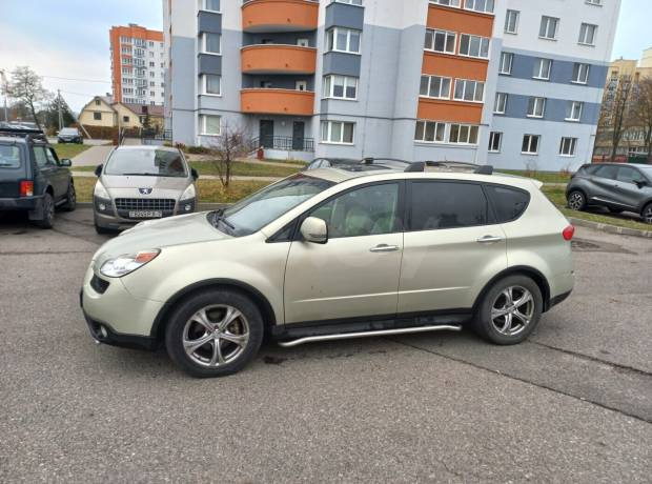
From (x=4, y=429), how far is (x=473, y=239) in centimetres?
375

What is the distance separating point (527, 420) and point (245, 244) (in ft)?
7.78

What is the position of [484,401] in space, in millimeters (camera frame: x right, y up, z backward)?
(1161, -1169, -3445)

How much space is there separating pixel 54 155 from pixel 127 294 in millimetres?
8457

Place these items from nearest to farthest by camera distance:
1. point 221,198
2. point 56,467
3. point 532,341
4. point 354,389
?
point 56,467, point 354,389, point 532,341, point 221,198

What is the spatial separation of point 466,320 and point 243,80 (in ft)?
99.3

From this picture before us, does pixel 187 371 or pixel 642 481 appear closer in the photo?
pixel 642 481

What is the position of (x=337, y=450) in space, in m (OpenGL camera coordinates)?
(0.07, -1.25, -2.82)

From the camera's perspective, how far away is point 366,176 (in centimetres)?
411

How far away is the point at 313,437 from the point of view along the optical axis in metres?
2.95

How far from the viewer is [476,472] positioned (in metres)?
2.68

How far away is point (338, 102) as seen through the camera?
28.5 m

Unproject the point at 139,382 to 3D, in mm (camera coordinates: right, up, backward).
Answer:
(-1396, -1050, -3512)

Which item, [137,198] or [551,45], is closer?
[137,198]

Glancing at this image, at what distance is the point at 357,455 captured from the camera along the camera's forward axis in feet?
9.14

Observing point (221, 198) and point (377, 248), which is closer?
point (377, 248)

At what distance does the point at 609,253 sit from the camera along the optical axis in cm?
927

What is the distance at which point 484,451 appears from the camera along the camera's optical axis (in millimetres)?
2869

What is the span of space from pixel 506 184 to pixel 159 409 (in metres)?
3.59

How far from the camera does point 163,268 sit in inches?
135

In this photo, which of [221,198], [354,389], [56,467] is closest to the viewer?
[56,467]

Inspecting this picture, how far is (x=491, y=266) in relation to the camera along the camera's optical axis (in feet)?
14.0

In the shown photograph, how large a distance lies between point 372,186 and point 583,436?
2.38 metres
